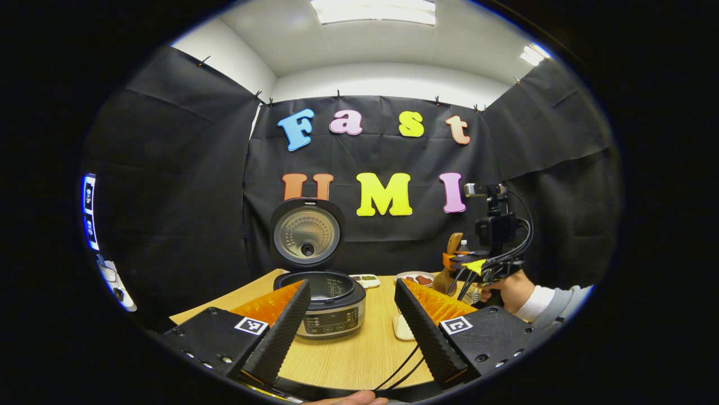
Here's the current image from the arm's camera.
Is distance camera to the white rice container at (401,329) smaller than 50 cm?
Yep
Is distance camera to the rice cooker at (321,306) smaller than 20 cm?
Nope
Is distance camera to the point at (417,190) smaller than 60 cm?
Nope
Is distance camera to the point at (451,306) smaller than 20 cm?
Yep
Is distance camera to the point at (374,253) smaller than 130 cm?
Yep
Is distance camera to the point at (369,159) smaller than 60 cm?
Nope
